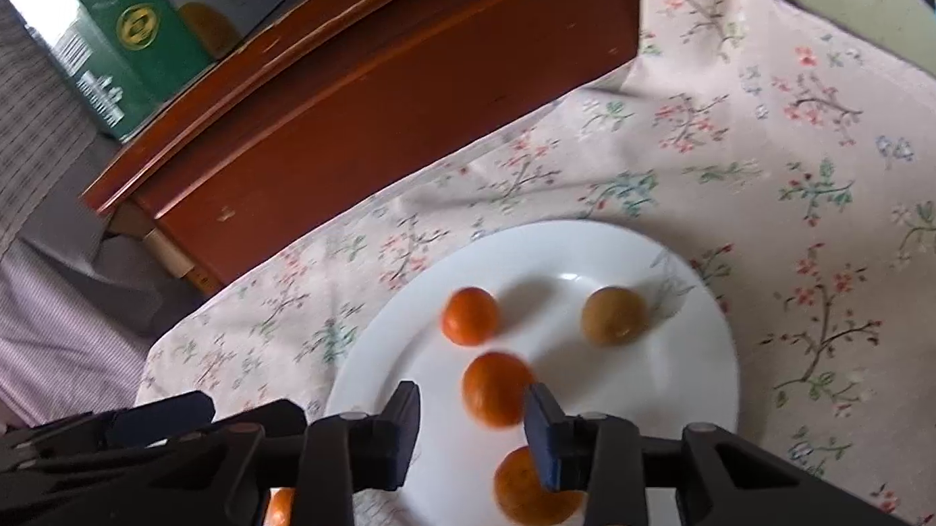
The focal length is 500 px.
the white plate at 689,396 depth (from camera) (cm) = 18
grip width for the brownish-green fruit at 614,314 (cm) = 3
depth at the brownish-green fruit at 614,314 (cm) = 21
